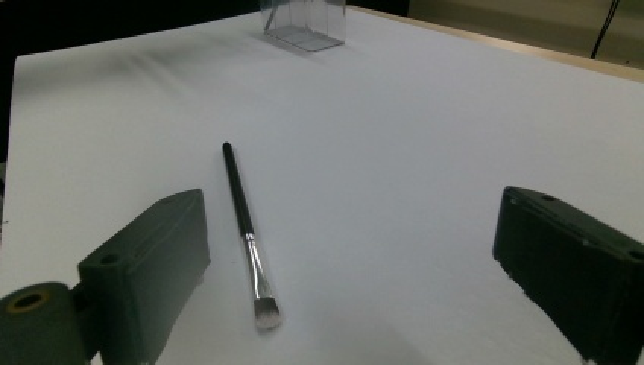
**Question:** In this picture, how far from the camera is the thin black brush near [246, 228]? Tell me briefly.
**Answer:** Depth: 7.4 inches.

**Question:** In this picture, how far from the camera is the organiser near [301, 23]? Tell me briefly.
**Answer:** Depth: 15.7 inches.

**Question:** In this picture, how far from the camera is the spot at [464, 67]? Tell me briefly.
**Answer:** Depth: 14.0 inches.

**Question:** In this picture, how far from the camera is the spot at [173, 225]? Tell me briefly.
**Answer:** Depth: 2.9 inches.

